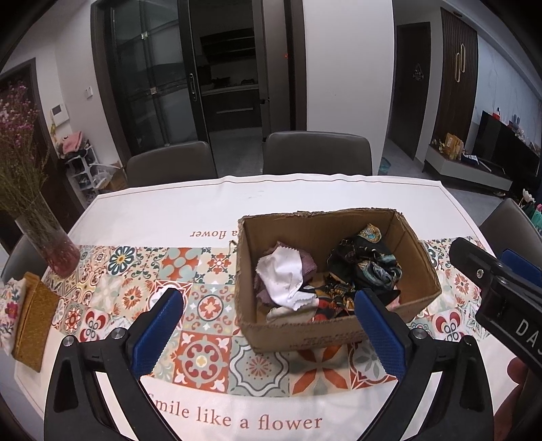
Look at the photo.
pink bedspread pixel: No pink bedspread in view
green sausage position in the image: No green sausage in this image
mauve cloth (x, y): 307,265
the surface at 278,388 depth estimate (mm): 245
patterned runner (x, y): 210,305
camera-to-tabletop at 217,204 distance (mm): 571
